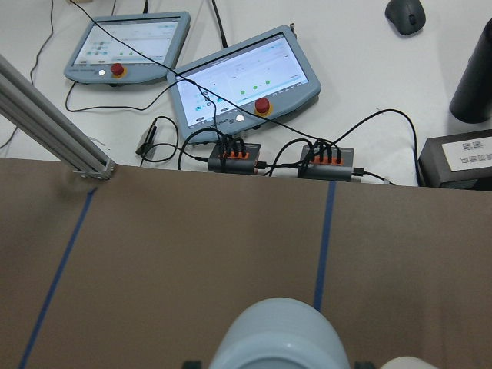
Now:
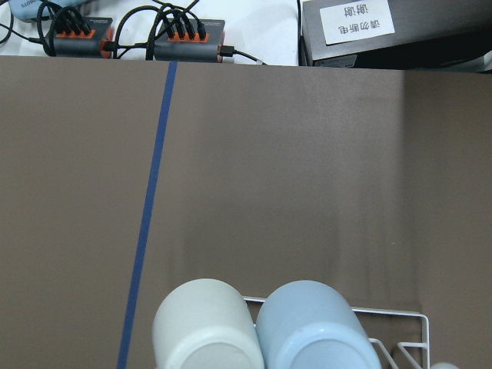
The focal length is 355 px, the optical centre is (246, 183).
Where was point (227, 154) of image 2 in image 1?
[384, 255]
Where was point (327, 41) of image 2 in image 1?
[452, 169]
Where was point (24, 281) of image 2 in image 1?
[210, 356]
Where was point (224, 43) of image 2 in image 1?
[354, 165]
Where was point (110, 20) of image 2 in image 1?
[259, 145]
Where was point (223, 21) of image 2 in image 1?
[352, 149]
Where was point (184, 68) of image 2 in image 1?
[342, 186]
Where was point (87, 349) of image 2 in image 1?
out of view
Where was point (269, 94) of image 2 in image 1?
[415, 209]
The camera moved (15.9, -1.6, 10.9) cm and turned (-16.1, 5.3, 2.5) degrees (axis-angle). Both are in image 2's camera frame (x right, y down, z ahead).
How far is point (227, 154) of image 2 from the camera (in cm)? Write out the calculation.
Match in image 1: (384, 255)
Lens distortion: small
Corrected for the turn = (384, 255) rotated by (16.1, -5.3, -2.5) degrees = (346, 148)
Shift in x = 346 − 227 = 119 px
Pixels from centre = 346 − 246 = 100 px
Depth = (focal length × move right − pixels from centre × move ahead) / shift = (355 × 15.9 − 100 × 10.9) / 119 = (5644.5 − 1090) / 119 = 4554.5 / 119 = 38.3 cm
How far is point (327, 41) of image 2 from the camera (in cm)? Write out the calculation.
Match in image 1: (452, 169)
Lens distortion: small
Corrected for the turn = (452, 169) rotated by (16.1, -5.3, -2.5) degrees = (417, 60)
Shift in x = 417 − 327 = 90 px
Pixels from centre = 417 − 246 = 171 px
Depth = (focal length × move right − pixels from centre × move ahead) / shift = (355 × 15.9 − 171 × 10.9) / 90 = (5644.5 − 1863.9) / 90 = 3780.6 / 90 = 42.0 cm
